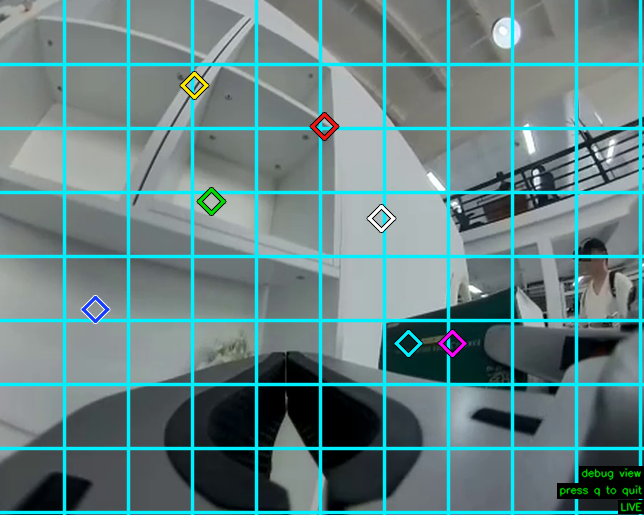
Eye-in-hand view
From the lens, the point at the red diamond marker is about 15.9 inches away.
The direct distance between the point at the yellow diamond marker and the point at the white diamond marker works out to 32.8 inches.
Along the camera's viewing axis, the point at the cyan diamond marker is 7.7 inches out.
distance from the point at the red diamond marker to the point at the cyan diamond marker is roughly 16.5 inches
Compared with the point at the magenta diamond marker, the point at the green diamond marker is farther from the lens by 11.2 inches.
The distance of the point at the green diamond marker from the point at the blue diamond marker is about 13.5 inches.
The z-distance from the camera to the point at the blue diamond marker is 9.6 inches.
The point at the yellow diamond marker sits 8.7 inches from the camera.
